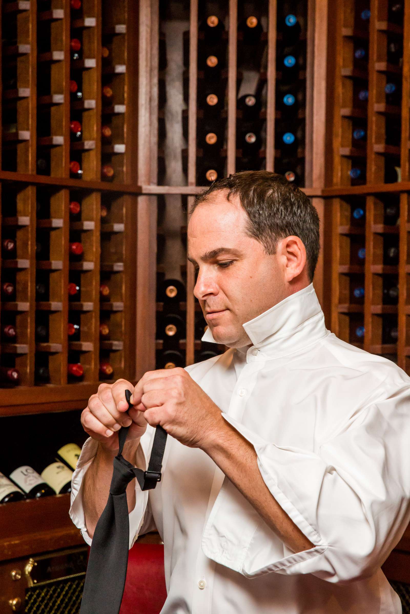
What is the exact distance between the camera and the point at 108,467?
130cm

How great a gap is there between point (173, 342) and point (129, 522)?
4.76 ft

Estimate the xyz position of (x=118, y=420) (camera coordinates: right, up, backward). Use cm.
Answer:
(-16, -22, -115)

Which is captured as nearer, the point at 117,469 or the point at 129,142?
the point at 117,469

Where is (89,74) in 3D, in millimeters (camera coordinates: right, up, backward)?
(-463, 935, -2436)

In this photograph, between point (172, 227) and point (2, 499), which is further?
point (172, 227)

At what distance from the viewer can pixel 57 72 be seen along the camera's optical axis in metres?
2.36

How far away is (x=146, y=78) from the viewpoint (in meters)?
2.55

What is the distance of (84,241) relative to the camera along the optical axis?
2461 millimetres

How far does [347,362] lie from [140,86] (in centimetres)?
172

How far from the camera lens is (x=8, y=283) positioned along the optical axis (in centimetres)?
228

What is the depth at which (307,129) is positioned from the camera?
258 centimetres

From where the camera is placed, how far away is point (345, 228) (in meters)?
2.52

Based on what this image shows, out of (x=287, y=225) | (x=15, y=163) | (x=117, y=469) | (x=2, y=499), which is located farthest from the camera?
(x=15, y=163)

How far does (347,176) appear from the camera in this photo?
100 inches

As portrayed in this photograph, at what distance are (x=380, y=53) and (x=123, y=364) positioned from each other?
1.63m

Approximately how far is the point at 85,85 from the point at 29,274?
2.67 ft

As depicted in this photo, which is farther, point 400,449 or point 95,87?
point 95,87

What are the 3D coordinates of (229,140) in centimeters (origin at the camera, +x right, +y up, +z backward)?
(10, 69, -252)

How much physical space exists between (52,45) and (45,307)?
102cm

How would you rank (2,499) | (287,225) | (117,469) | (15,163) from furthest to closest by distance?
(15,163) → (2,499) → (287,225) → (117,469)

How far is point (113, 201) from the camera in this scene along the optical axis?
2.55 metres

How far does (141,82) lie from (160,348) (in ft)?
3.68
